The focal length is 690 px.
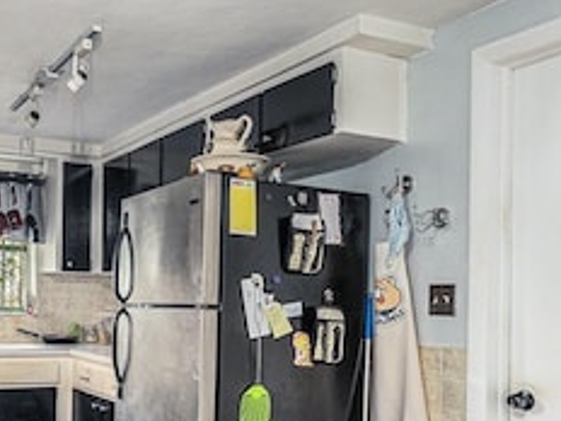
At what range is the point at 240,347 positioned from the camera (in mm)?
2736

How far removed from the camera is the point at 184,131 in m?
3.94

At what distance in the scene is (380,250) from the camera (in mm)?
3059

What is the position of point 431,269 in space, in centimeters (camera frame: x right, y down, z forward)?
(55, 25, 289)

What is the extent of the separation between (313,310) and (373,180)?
0.65 meters

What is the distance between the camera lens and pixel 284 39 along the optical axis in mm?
3088

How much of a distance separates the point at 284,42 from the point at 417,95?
578 mm

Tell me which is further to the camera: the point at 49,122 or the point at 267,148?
the point at 49,122

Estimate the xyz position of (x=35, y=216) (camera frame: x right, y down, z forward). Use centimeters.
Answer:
(-173, 3, 467)

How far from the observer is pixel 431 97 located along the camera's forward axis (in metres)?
3.01

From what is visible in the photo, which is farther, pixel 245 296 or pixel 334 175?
pixel 334 175

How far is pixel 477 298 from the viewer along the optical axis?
2693mm

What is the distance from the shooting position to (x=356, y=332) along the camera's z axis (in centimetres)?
306

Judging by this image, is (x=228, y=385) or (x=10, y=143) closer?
(x=228, y=385)

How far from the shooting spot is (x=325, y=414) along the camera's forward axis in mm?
2934

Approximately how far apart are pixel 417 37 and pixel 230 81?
0.92 m

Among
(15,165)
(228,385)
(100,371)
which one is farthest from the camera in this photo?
(15,165)

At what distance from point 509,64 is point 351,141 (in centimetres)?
59

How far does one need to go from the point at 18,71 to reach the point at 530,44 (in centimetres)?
214

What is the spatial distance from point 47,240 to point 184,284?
2.31 meters

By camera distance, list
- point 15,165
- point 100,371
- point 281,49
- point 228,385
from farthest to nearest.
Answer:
point 15,165, point 100,371, point 281,49, point 228,385

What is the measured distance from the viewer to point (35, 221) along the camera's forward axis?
467cm

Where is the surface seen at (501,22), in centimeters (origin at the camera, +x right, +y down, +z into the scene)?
(73, -63, 283)
